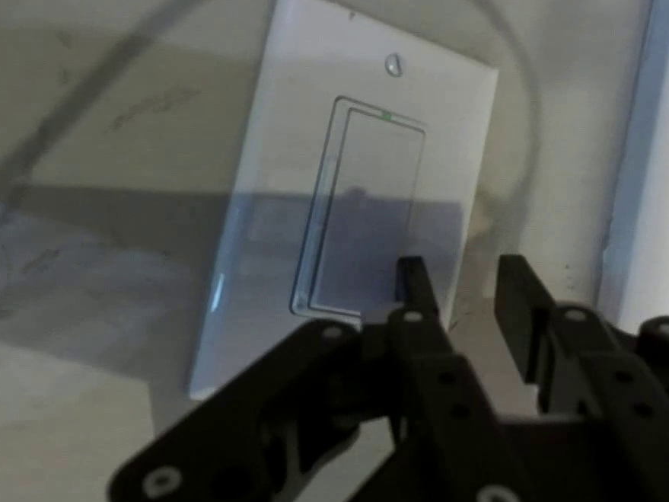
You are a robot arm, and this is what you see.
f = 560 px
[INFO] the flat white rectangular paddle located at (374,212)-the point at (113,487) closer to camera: the point at (113,487)
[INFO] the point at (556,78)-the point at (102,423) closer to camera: the point at (102,423)
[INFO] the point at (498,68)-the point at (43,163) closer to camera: the point at (43,163)
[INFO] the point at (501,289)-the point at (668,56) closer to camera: the point at (501,289)
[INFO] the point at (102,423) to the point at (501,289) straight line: 11.7 cm
